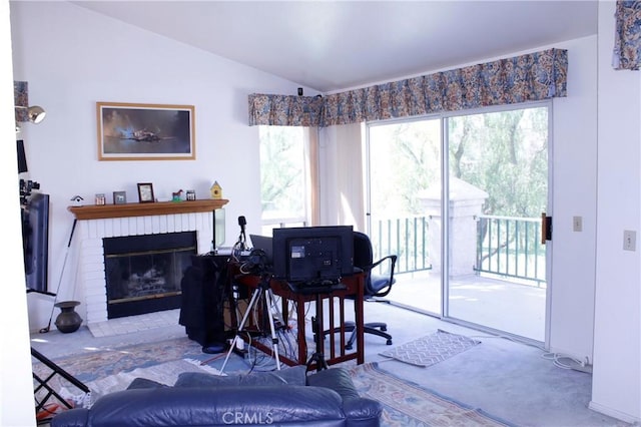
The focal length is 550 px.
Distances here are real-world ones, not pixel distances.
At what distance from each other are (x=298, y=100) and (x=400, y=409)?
13.0 ft

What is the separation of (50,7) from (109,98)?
950mm

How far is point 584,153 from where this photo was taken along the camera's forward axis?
4.00 meters

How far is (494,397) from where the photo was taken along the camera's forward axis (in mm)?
3537

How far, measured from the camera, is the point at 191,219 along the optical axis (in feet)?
19.5

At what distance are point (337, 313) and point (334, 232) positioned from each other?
6.90 ft

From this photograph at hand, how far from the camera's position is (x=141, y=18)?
5.30 metres

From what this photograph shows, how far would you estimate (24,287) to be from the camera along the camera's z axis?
1.06 metres

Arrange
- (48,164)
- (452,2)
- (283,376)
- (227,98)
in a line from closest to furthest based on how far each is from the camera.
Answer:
1. (283,376)
2. (452,2)
3. (48,164)
4. (227,98)

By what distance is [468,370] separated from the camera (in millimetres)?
4004

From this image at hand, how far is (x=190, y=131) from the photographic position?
5887mm

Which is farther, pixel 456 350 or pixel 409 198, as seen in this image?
pixel 409 198

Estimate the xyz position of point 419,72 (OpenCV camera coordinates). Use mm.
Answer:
(943, -1344, 5266)

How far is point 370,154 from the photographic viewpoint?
6.23m

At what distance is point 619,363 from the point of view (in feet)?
10.3

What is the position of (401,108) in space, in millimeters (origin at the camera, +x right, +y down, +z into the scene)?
(792, -1028, 5414)

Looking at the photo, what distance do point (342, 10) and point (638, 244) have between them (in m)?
2.69

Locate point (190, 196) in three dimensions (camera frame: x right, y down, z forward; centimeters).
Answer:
(-138, -18, 586)

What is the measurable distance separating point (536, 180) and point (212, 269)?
108 inches

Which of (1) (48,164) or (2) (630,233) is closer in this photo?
(2) (630,233)

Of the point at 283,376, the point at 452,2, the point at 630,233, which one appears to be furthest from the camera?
the point at 452,2

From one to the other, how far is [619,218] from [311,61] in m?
3.44

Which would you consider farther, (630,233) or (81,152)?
(81,152)
